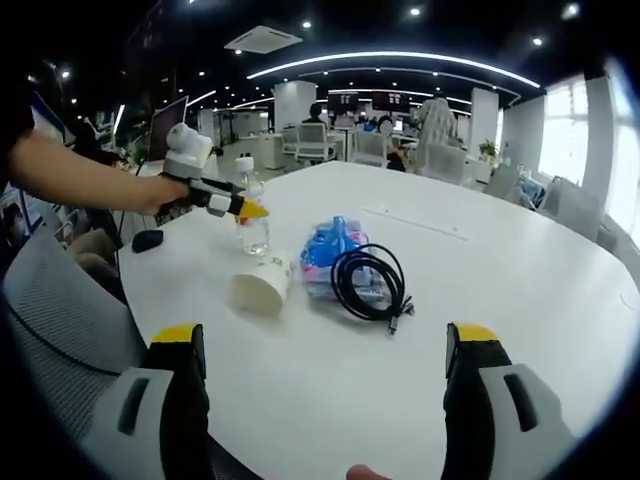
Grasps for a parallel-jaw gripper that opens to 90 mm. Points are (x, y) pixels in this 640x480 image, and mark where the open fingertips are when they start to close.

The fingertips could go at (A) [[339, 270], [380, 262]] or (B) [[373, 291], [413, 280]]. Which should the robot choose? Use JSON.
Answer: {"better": "B", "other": "too_narrow"}

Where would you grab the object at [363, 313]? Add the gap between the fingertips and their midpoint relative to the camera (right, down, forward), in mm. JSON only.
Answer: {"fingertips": [[349, 321], [369, 300]], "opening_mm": 46, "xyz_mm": [46, 94, 253]}

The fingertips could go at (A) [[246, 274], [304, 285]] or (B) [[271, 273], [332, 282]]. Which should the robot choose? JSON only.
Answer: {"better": "A", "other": "finger_hits_object"}

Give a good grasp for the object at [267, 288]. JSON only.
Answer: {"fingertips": [[230, 285], [291, 290]]}

